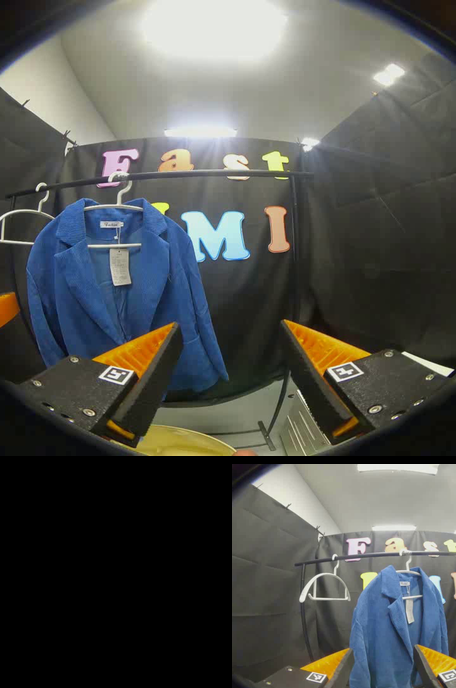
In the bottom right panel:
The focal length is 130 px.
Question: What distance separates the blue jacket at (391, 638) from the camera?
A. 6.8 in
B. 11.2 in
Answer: B

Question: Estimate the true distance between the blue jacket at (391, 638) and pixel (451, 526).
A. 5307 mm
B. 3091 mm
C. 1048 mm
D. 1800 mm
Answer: B

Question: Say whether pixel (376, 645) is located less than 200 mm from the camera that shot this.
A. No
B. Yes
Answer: A

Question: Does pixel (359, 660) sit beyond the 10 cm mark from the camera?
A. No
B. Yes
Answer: B

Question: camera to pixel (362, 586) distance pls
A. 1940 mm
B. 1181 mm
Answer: B

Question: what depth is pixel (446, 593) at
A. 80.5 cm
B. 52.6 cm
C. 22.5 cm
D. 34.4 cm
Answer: A

